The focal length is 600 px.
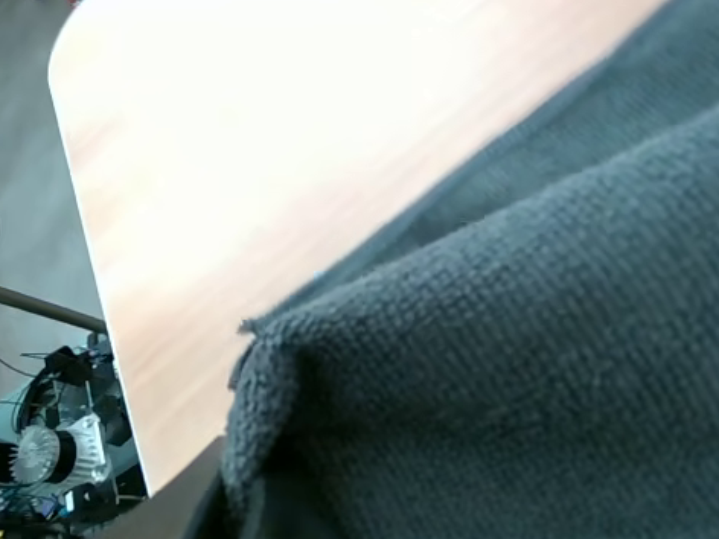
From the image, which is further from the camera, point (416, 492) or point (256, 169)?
point (256, 169)

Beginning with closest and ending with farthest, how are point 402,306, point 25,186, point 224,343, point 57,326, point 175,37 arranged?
1. point 402,306
2. point 224,343
3. point 175,37
4. point 57,326
5. point 25,186

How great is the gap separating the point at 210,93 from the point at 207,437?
0.168 meters

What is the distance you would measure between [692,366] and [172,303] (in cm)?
20.3

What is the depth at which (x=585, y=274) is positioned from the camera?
121mm

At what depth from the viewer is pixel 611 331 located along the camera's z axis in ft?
0.401

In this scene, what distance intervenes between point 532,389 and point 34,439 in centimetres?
89.0

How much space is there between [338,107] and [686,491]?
0.614ft

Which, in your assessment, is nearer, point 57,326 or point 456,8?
point 456,8

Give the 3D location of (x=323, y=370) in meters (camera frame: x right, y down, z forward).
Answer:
(-0.007, 0.020, 0.117)

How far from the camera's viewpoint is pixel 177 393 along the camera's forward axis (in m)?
0.242

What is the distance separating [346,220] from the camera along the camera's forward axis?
0.233 m

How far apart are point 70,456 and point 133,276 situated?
2.209 feet

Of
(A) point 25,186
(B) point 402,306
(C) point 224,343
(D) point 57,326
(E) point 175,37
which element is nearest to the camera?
(B) point 402,306

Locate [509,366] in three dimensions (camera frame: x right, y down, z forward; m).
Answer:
(0.030, 0.020, 0.121)

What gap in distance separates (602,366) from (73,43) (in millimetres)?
379

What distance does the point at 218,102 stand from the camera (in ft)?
0.950

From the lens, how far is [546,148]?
19.1cm

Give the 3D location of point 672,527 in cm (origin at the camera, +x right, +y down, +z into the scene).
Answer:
(6.9, 5.8, 13.3)

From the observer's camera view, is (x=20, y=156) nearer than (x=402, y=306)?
No

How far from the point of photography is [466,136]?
222 mm

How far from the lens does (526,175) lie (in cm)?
19.0

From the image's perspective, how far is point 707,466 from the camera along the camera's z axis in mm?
132
